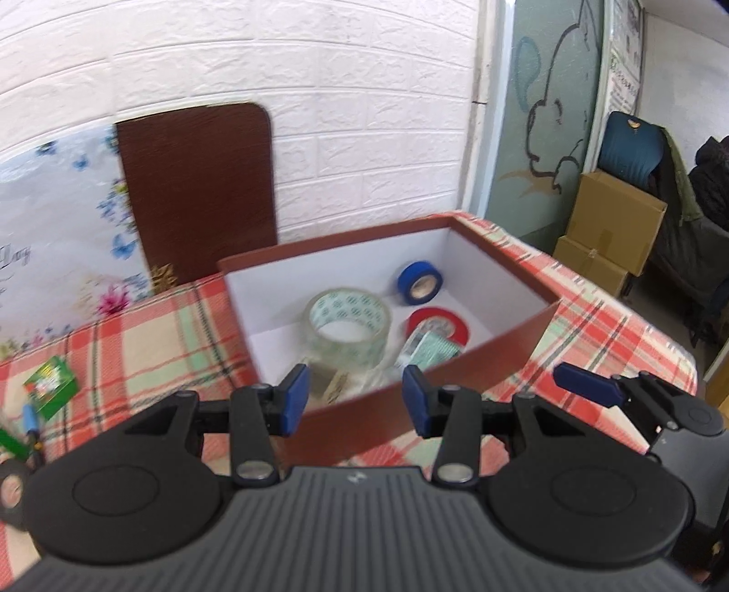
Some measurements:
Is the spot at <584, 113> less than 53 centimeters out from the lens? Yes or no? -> No.
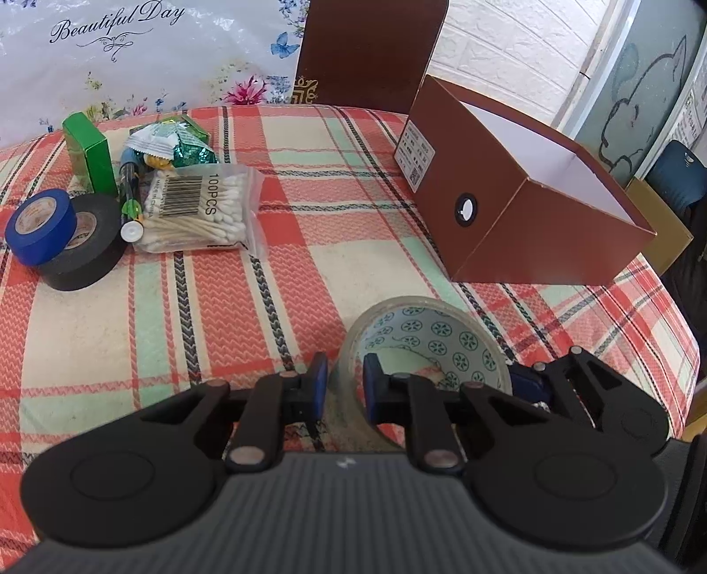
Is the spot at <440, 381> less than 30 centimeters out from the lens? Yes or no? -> Yes.
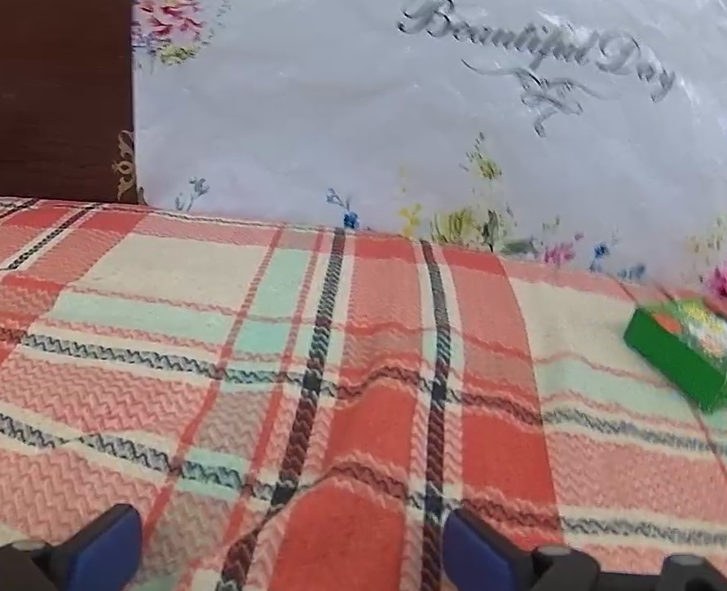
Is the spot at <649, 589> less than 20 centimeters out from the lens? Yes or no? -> Yes.
